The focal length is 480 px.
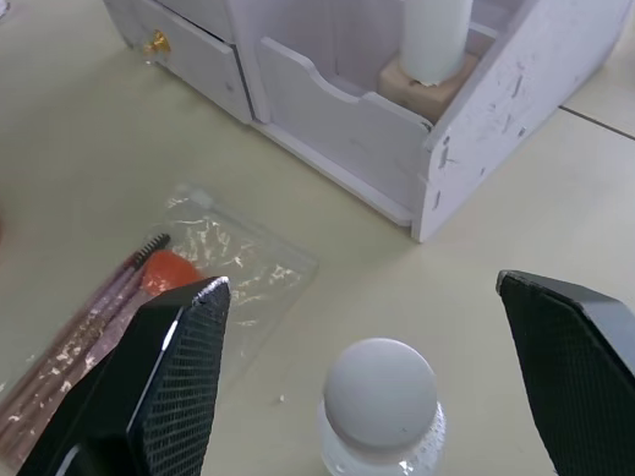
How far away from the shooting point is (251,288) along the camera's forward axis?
229 mm

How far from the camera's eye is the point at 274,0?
0.23 meters

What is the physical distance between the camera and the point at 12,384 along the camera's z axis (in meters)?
0.21

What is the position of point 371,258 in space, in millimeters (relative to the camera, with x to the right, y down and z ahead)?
(26, 10, 233)

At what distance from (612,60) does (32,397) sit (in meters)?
0.36

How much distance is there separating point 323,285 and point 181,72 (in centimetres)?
17.3

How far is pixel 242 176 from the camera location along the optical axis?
27.2 centimetres

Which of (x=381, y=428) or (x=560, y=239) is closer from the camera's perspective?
(x=381, y=428)

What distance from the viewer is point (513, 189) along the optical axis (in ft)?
0.81

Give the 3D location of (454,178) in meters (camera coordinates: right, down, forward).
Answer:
(0.062, -0.027, 0.216)

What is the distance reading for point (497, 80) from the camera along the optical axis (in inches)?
7.47

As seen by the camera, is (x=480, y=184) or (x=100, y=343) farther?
(x=480, y=184)

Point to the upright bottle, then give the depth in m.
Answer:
(382, 421), 0.093 m

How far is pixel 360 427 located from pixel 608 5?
0.26 m

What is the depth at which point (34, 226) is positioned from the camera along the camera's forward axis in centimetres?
26.5

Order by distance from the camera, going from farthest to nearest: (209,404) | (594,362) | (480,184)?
(480,184) > (209,404) > (594,362)

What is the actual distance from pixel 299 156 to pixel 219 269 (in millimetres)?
77

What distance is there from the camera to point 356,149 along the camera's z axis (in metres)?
0.23
